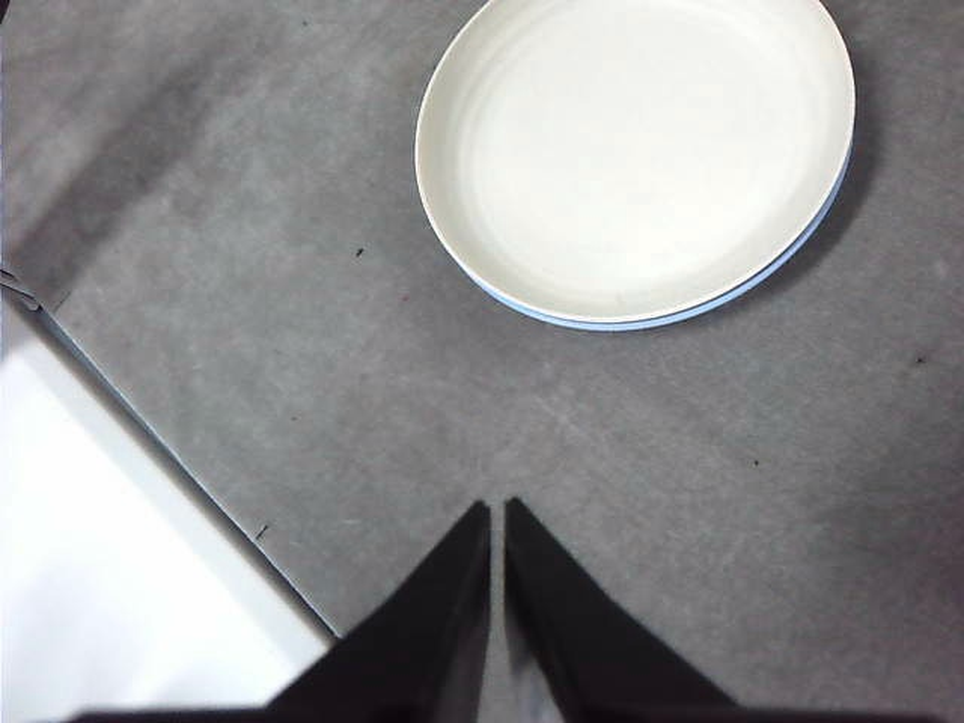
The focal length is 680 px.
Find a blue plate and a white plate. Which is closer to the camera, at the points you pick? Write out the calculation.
Blue plate: at (663, 320), depth ≈ 30.0 cm
White plate: at (633, 151), depth ≈ 34.1 cm
Compare the depths: 30.0 < 34.1
Closer to the camera: blue plate
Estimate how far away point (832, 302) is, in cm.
29.8
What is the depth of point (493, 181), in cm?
35.9
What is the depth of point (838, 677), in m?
0.26
